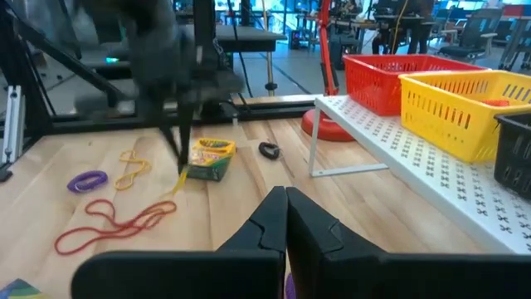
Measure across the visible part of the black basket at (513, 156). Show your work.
Physical size ≈ 5.8 cm
Edges: (512, 114), (512, 190)
Size in the image = 190 − 114 = 76 px
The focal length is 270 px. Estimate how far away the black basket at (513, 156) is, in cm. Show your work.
Depth = focal length × physical size ÷ size in the image = 270 × 5.8 ÷ 76 = 20.6 cm
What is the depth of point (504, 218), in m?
0.178
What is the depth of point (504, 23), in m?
3.742
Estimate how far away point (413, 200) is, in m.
0.412
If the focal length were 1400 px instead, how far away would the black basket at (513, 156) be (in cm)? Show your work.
Depth = focal length × physical size ÷ size in the image = 1400 × 5.8 ÷ 76 = 106.8 cm
